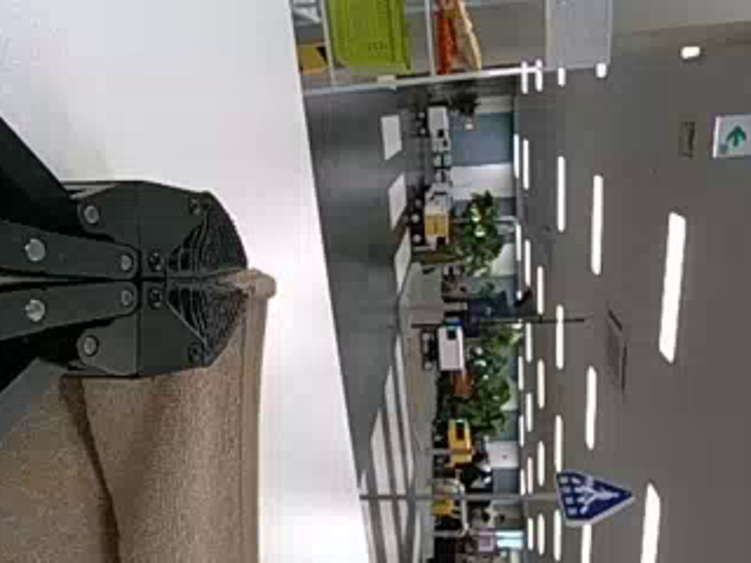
longest dimension the sign at pixel (592, 498)
Tell me briefly.
Answer:
Approximately 48cm.
